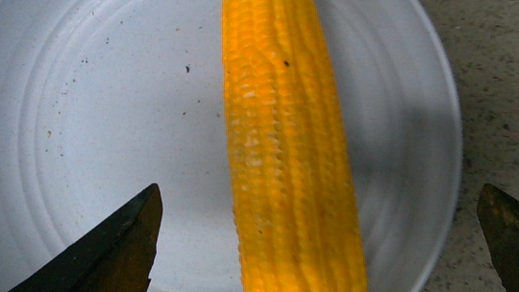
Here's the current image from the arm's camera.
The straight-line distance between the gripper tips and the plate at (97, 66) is 13.7 cm.
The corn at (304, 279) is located 5.0 cm from the end effector's fingertips.
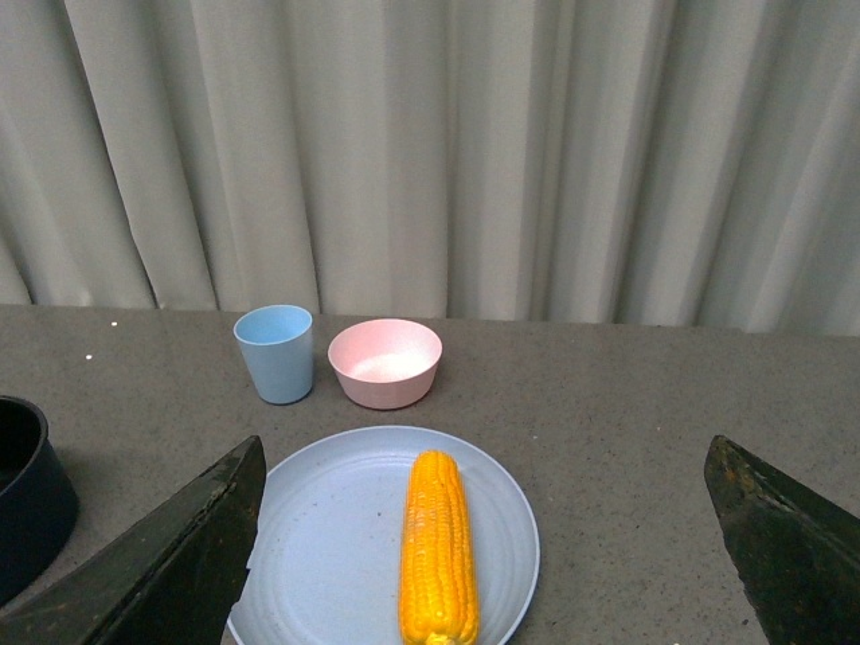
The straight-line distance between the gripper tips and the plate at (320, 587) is 32.6 cm.
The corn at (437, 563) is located 27.1 cm from the end effector's fingertips.
